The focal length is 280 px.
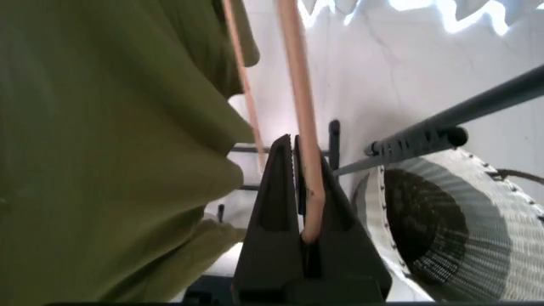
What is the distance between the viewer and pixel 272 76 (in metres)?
1.12

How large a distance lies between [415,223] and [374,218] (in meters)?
0.47

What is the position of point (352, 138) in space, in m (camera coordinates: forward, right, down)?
(1.078, 0.322, -0.059)

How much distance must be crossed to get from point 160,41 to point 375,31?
110.8cm

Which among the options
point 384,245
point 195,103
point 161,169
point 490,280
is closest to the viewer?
point 161,169

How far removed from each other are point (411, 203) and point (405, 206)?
0.02 meters

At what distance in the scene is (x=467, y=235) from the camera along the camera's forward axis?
0.85 metres

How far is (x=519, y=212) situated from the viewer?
645 mm

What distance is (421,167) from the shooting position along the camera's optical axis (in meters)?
0.81

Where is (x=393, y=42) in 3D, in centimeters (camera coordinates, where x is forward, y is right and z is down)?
(112.1, 50.6, -45.7)

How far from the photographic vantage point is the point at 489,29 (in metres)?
1.11

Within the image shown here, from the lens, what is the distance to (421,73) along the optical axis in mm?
1106

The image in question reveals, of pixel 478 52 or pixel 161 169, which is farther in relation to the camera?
pixel 478 52

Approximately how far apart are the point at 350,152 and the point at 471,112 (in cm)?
81.0

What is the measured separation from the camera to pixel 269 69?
1.13 m

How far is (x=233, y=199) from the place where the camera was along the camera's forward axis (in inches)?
41.70

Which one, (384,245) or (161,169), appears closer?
(161,169)

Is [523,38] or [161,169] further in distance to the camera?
[523,38]

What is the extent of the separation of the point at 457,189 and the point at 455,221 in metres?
0.15

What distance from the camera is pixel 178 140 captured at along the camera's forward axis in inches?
11.76

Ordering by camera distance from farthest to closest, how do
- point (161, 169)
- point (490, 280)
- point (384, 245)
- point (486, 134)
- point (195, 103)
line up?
point (486, 134), point (490, 280), point (384, 245), point (195, 103), point (161, 169)

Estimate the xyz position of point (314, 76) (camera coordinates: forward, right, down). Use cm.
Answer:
(110.7, 17.7, -31.1)

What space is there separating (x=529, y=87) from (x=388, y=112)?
937mm
